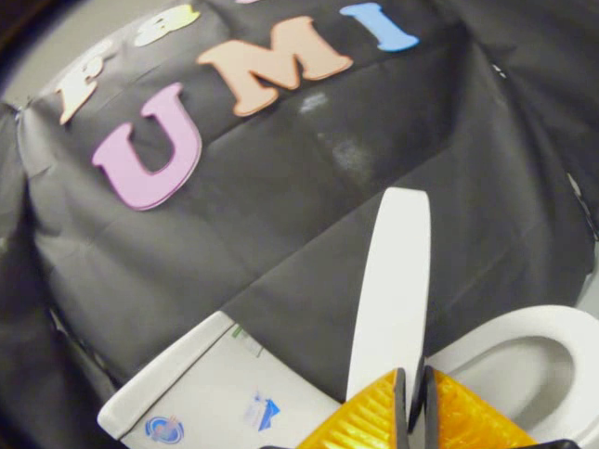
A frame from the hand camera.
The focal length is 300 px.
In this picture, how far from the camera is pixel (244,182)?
About 0.705 m from the camera.
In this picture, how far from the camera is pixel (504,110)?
About 0.754 m from the camera.
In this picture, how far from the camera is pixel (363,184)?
About 0.723 m from the camera.
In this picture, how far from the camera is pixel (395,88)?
About 0.749 m from the camera.
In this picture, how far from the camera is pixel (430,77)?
About 0.768 m from the camera.
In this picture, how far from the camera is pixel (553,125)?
About 0.714 m from the camera.
